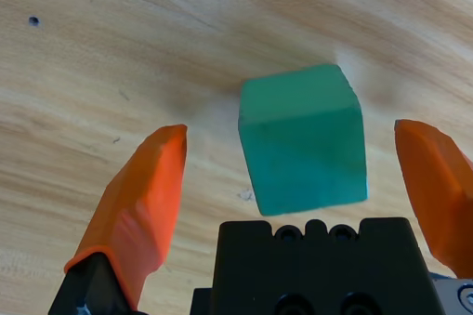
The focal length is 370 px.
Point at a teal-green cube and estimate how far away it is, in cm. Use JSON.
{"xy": [301, 131], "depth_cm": 12.0}
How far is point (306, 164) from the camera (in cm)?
12.5
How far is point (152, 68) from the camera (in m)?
0.151
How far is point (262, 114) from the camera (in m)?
0.123
